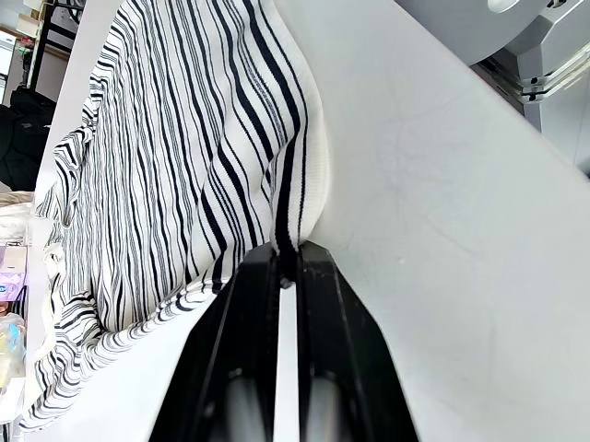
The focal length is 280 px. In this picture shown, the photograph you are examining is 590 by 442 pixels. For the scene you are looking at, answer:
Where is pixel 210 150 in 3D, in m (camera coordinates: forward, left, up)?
(0.144, 0.045, 0.045)

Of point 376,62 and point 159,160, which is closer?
point 376,62

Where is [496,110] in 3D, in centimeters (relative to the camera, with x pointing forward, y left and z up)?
(7.6, -5.5, 3.5)

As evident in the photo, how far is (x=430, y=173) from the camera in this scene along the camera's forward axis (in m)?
0.085

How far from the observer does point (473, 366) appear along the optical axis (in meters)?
0.072

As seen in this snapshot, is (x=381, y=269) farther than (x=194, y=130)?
No

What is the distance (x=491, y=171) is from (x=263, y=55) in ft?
0.337

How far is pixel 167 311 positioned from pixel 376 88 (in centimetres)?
14.4

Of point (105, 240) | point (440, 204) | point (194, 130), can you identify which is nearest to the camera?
point (440, 204)

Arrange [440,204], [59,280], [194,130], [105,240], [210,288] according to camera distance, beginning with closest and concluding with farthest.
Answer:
[440,204], [210,288], [194,130], [105,240], [59,280]

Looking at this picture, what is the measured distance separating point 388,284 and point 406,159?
0.040 metres

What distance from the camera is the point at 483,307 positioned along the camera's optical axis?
72 mm

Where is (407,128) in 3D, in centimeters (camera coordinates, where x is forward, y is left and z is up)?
(9.1, -3.6, 3.5)

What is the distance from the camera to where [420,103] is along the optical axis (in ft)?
0.292

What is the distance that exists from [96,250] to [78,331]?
0.076 metres

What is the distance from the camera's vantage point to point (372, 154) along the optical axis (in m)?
0.096

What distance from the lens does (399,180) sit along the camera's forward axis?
9.0cm

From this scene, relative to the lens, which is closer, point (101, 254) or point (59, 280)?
point (101, 254)

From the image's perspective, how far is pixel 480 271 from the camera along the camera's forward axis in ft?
0.242

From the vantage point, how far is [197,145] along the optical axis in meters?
0.156

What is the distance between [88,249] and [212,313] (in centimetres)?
28.5

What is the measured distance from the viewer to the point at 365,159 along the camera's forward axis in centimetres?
9.7
